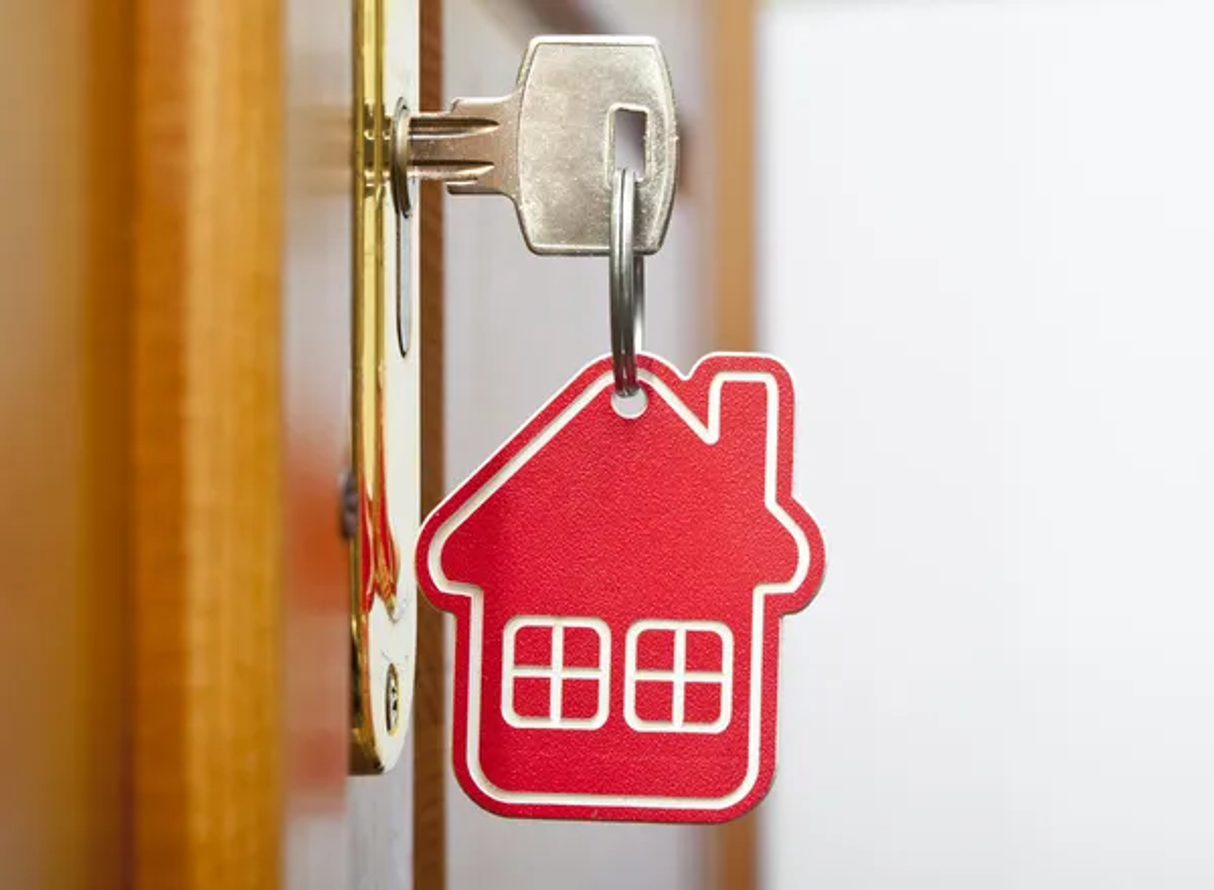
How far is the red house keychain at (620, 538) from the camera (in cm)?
34.2
